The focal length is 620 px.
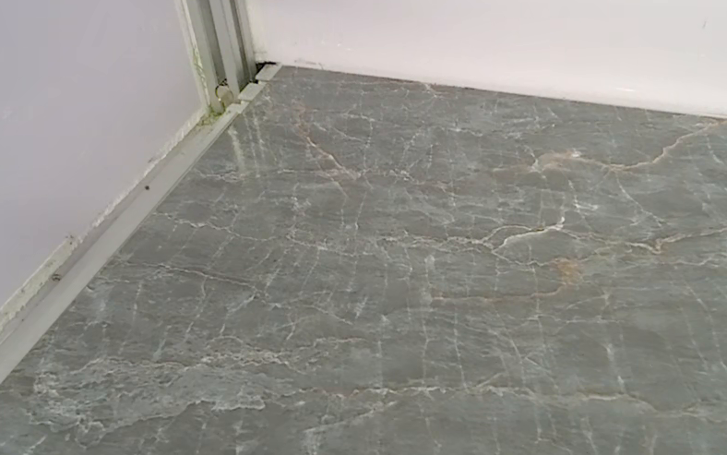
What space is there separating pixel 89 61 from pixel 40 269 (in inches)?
4.49

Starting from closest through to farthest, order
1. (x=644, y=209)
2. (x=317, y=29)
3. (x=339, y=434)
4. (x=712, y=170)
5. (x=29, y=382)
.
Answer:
(x=339, y=434) → (x=29, y=382) → (x=644, y=209) → (x=712, y=170) → (x=317, y=29)

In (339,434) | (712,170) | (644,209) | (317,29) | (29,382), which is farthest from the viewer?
(317,29)

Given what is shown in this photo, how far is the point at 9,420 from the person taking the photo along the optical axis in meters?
0.251

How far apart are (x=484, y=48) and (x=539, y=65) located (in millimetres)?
39

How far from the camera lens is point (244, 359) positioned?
0.266 metres

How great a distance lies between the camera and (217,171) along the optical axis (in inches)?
14.71

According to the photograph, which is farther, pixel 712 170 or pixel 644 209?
pixel 712 170

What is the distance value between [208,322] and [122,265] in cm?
6.3

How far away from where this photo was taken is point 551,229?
0.313m

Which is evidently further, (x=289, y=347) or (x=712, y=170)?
(x=712, y=170)

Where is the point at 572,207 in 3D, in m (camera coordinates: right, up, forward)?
(0.113, 0.010, 0.325)

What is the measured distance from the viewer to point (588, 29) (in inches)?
16.11

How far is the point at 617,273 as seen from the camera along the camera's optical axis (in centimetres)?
28.5

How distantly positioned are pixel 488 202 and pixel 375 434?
147 mm

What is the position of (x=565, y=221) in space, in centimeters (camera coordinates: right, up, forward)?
(10.6, 0.3, 31.7)

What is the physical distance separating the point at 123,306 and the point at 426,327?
140mm

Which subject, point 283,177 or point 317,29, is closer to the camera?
point 283,177

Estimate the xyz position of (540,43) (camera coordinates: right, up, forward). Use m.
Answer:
(0.122, 0.116, 0.423)

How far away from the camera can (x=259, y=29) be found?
0.488m

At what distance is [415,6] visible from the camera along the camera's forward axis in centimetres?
43.9

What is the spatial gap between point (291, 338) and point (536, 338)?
107mm

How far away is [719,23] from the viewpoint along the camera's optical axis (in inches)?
14.96
